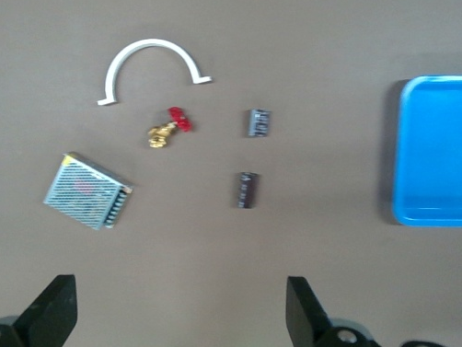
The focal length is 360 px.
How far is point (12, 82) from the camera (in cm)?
64.4
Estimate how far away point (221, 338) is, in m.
0.71
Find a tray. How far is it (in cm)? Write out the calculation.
Pixel: (444, 162)
Endpoints: (444, 75), (444, 225)
Apparent size = 225 - 75 = 150 px
Real size ≈ 26.3 cm
Depth = focal length × real size / apparent size = 360 × 26.3 / 150 = 63.1 cm
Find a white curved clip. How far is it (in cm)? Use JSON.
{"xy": [146, 42], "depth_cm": 61.3}
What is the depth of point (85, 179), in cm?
63.4
